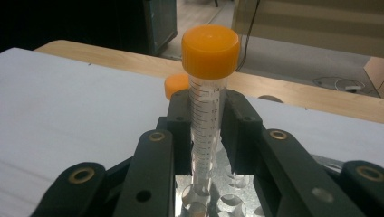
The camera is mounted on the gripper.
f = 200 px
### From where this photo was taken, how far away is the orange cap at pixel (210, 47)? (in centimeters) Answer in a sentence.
Looking through the camera, the orange cap at pixel (210, 47) is about 6.3 centimeters away.

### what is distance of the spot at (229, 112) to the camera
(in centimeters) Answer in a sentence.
Relative to the camera, the spot at (229, 112) sits at a depth of 8.7 centimeters.

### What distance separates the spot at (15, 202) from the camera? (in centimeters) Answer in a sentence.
The spot at (15, 202) sits 19.6 centimeters from the camera.

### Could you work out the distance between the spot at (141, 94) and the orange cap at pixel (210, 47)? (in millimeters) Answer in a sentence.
The real-world distance between the spot at (141, 94) and the orange cap at pixel (210, 47) is approximately 276 millimeters.

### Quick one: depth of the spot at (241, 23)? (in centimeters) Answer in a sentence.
The camera is separated from the spot at (241, 23) by 134.0 centimeters.

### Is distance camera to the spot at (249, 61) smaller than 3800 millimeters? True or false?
true

